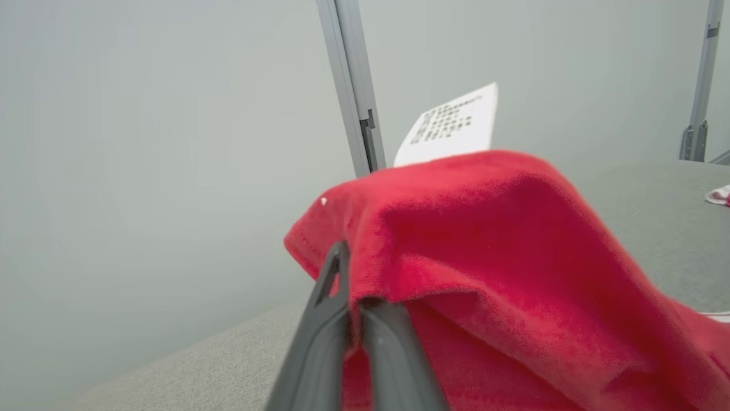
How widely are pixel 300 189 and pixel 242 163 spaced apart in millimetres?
110

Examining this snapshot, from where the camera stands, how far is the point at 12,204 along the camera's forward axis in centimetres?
46.3

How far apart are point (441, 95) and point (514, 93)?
180 millimetres

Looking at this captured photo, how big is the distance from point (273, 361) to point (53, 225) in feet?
1.452

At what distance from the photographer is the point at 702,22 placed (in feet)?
2.893

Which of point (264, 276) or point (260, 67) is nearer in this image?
point (260, 67)

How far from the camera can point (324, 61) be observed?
0.577m

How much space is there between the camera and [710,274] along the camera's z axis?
0.272 metres

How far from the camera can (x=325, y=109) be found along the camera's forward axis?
1.969 feet

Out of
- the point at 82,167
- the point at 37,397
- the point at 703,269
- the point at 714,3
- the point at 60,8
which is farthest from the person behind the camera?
the point at 714,3

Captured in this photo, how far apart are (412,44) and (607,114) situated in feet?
1.881

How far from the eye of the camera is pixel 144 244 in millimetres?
547

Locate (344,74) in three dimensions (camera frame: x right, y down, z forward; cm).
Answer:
(-3.5, -22.4, 60.0)

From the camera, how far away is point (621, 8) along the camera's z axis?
774 millimetres

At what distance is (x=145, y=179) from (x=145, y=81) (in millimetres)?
143

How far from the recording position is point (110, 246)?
20.78 inches

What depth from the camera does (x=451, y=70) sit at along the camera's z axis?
67.4cm

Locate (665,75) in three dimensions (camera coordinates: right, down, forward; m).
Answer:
(0.787, -0.342, 0.891)

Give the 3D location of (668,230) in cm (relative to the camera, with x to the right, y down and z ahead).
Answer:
(31.0, 2.5, 34.1)

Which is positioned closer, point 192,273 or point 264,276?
point 192,273

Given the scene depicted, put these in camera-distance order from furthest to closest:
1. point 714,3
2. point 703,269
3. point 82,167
point 714,3 → point 82,167 → point 703,269

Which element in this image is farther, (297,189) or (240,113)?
(297,189)

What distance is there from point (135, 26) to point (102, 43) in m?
0.049
